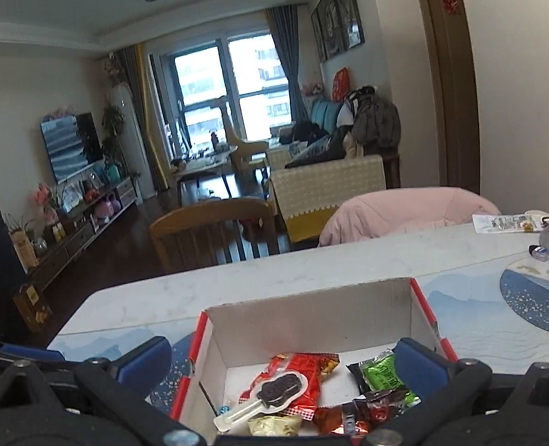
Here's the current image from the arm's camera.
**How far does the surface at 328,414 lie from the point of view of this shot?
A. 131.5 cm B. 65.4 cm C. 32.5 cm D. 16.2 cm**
C

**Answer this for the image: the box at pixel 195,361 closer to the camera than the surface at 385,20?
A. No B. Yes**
B

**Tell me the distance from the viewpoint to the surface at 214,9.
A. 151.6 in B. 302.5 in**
A

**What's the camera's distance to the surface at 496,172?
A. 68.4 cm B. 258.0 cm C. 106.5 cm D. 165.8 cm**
C

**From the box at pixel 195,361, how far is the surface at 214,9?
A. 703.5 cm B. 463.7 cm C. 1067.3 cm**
B

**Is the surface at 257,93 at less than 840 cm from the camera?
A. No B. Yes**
B

